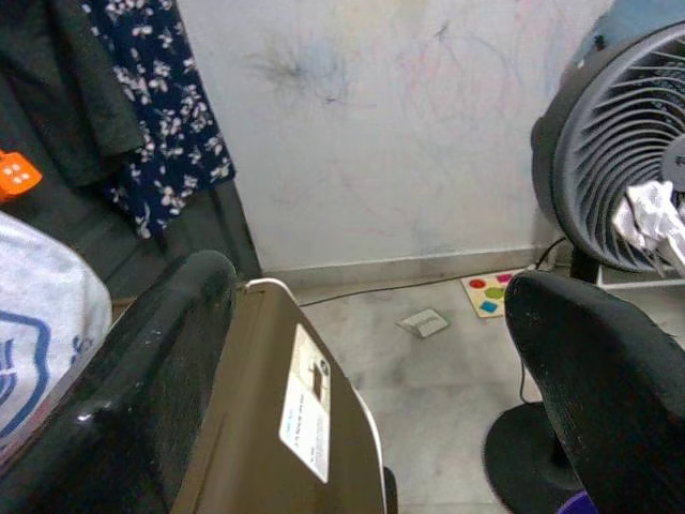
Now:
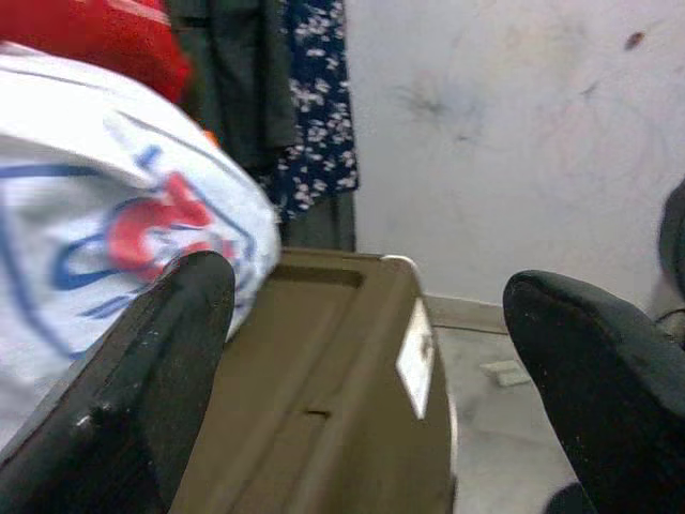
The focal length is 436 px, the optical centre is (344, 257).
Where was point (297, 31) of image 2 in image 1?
[108, 8]
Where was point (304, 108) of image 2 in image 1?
[144, 100]
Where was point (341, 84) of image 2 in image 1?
[184, 63]
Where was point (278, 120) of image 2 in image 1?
[109, 121]
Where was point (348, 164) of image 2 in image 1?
[217, 151]
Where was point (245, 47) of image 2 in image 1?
[37, 36]
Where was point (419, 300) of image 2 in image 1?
[299, 326]
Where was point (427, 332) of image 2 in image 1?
[316, 361]
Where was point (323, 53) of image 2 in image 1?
[152, 29]
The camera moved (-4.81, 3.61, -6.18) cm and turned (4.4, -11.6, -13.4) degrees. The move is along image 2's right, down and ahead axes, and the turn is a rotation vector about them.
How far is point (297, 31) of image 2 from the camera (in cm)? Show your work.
In image 1: (108, 8)
Lens distortion: small
With the camera's turn undone = (108, 8) rotated by (-4.4, 11.6, 13.4) degrees = (270, 33)
Shift in x = 270 - 297 = -27 px
Pixels from centre = 270 - 344 = -74 px
Depth = (focal length * move right - pixels from centre * move ahead) / shift = (436 * (-4.81) - (-74) * (-6.18)) / (-27) = (-2097.16 - 457.32) / (-27) = -2554.48 / (-27) = 94.6 cm
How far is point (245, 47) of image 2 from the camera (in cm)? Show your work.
In image 1: (37, 36)
Lens distortion: small
With the camera's turn undone = (37, 36) rotated by (-4.4, 11.6, 13.4) degrees = (207, 49)
Shift in x = 207 - 245 = -38 px
Pixels from centre = 207 - 344 = -137 px
Depth = (focal length * move right - pixels from centre * move ahead) / shift = (436 * (-4.81) - (-137) * (-6.18)) / (-38) = (-2097.16 - 846.66) / (-38) = -2943.82 / (-38) = 77.5 cm
